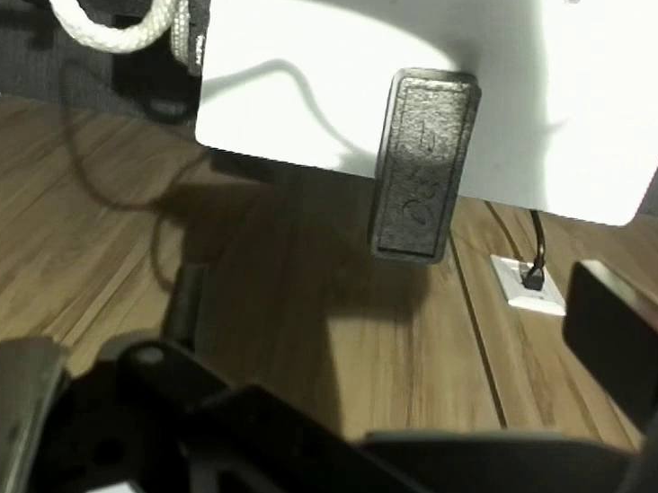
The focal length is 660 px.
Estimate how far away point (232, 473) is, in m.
0.089
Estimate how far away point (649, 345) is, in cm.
12.7
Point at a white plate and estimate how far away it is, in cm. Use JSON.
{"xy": [293, 102], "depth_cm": 44.2}
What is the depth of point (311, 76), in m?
0.433
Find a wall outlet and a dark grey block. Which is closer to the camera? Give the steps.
Wall outlet: at (530, 287), depth ≈ 93.3 cm
Dark grey block: at (425, 164), depth ≈ 41.6 cm
Depths: 41.6 < 93.3
Answer: dark grey block
